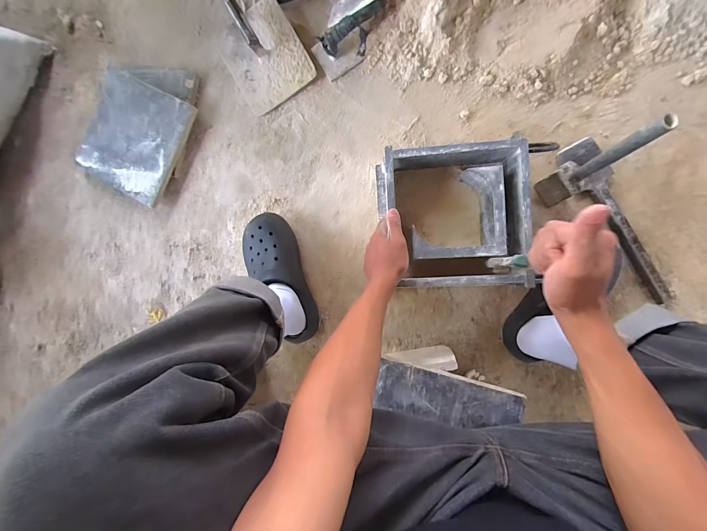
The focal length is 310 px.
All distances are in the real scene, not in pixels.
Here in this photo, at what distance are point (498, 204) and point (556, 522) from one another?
15.86 inches

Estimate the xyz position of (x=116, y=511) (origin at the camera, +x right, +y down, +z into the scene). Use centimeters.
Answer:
(-13.4, 13.9, 17.7)

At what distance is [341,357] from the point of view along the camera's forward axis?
1.046 ft

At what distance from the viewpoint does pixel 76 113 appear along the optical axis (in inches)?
31.73

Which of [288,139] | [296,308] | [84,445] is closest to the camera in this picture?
[84,445]

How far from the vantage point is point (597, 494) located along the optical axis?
0.326m

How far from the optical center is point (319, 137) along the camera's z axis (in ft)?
2.282

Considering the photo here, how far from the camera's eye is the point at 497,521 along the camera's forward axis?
1.024 feet

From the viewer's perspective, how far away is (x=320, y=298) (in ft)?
2.220

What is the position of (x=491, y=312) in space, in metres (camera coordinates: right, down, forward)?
(0.280, 0.096, 0.636)

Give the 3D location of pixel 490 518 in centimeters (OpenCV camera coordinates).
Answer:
(13.8, 25.4, 31.5)

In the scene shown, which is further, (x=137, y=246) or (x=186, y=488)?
(x=137, y=246)

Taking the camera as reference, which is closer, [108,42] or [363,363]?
[363,363]

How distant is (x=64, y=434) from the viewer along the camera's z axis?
0.584 feet

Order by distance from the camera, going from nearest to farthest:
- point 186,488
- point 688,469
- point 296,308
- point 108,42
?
point 186,488
point 688,469
point 296,308
point 108,42

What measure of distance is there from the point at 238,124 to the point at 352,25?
12.64 inches

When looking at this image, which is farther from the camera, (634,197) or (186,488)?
(634,197)

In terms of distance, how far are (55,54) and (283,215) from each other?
31.43 inches

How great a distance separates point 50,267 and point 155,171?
0.411m

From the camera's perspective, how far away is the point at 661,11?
58.0 centimetres

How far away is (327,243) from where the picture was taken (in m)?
0.675

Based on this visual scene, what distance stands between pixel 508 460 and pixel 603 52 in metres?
0.766

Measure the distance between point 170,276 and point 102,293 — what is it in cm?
20.1
